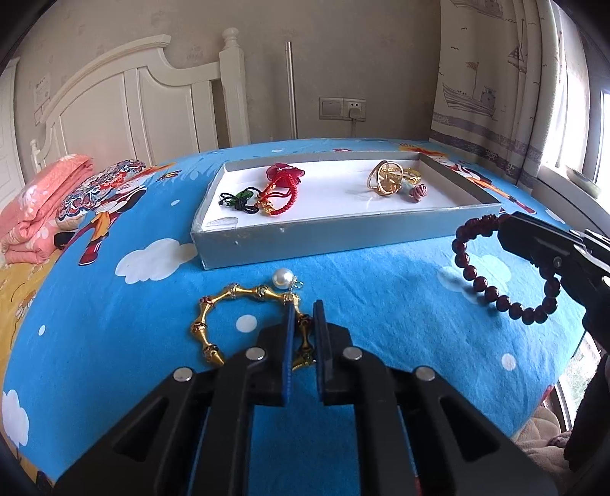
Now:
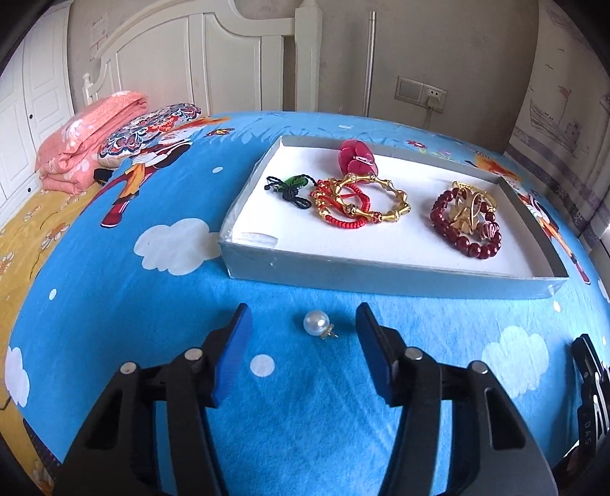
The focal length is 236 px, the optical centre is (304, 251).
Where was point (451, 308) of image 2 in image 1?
[396, 251]
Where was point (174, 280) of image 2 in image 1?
[157, 284]
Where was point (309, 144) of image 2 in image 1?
[249, 166]
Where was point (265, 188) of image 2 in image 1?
[219, 203]
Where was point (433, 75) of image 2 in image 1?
[351, 88]
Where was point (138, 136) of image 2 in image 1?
[92, 195]
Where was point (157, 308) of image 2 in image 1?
[146, 308]
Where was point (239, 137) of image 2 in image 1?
[188, 176]
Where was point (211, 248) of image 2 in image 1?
[184, 254]
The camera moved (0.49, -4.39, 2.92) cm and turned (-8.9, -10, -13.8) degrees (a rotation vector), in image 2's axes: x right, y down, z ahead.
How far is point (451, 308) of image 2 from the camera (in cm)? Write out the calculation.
Match in image 1: (396, 251)
Lens distortion: too large to triangulate
Estimated depth ≈ 13.3 cm
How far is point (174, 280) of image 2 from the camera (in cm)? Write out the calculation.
Match in image 1: (157, 284)
Lens distortion: too large to triangulate
Estimated depth ≈ 14.4 cm
